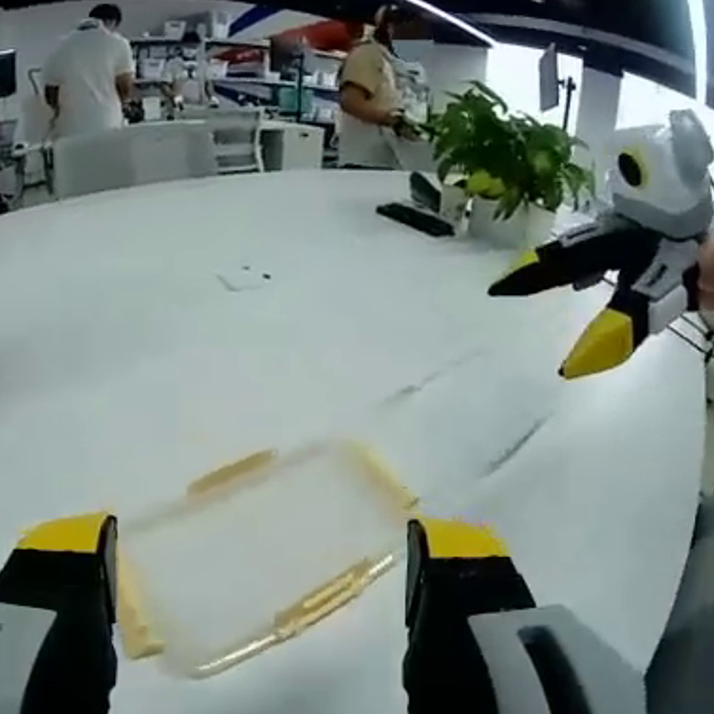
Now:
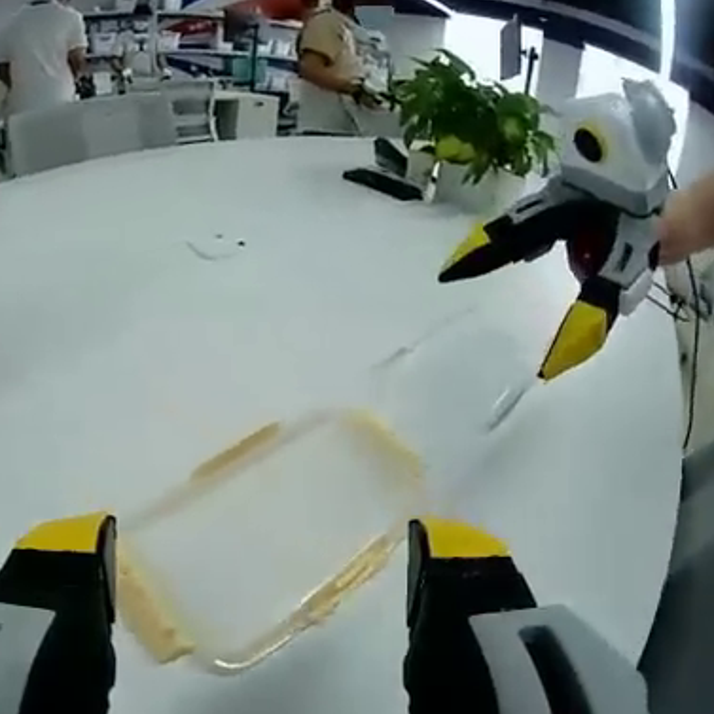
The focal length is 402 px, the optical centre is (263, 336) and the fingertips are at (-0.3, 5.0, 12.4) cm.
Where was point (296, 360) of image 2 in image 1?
[303, 392]
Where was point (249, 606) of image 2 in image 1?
[224, 615]
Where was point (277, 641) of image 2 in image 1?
[247, 649]
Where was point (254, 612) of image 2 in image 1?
[228, 618]
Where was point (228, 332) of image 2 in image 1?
[243, 361]
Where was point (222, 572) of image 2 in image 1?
[203, 581]
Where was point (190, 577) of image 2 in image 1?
[172, 583]
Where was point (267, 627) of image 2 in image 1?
[240, 635]
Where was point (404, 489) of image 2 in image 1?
[394, 519]
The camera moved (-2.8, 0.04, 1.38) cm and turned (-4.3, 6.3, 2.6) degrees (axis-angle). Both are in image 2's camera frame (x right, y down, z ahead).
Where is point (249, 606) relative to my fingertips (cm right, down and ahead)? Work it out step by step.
Match in image 1: (224, 615)
Lens distortion: large, but it has little effect on this depth
Without the rotation = (224, 615) rotated by (4.3, -6.3, -2.6) degrees = (193, 578)
Shift in x = 193 − 249 = -56 px
Pixels from centre = 193 − 263 = -70 px
Depth = (focal length × move right − pixels from centre × move ahead) / shift = (402 × (-2.8) − (-70) × 1.38) / (-56) = (-1125.6 − (-96.6)) / (-56) = -1029 / (-56) = 18.4 cm
Right of the camera ≈ -0.8 cm
Down from the camera ≈ 14.8 cm
From the fingertips = (right, down, depth) − fingertips = (-0.8, 14.8, 18.4) − (-0.3, 5.0, 12.4) = (-0.5, 9.8, 6.0) cm
Is that point where the fingertips would close? no
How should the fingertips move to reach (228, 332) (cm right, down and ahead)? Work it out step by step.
Match in image 1: (243, 361)
Lens distortion: small
Without the rotation = (243, 361) rotated by (4.3, -6.3, -2.6) degrees = (199, 333)
Shift in x = 199 − 228 = -29 px
Pixels from centre = 199 − 263 = -64 px
Depth = (focal length × move right − pixels from centre × move ahead) / shift = (402 × (-2.8) − (-64) × 1.38) / (-29) = (-1125.6 − (-88.32)) / (-29) = -1037.28 / (-29) = 35.8 cm
Right of the camera = (x − centre x) × depth / focal length = (228 − 263) × 35.8 / 402 = -3.1 cm
Down from the camera = (y − centre y) × depth / focal length = (332 − 336) × 35.8 / 402 = -0.4 cm
From the fingertips = (right, down, depth) − fingertips = (-3.1, -0.4, 35.8) − (-0.3, 5.0, 12.4) = (-2.8, -5.4, 23.4) cm
Is that point where the fingertips would close? no
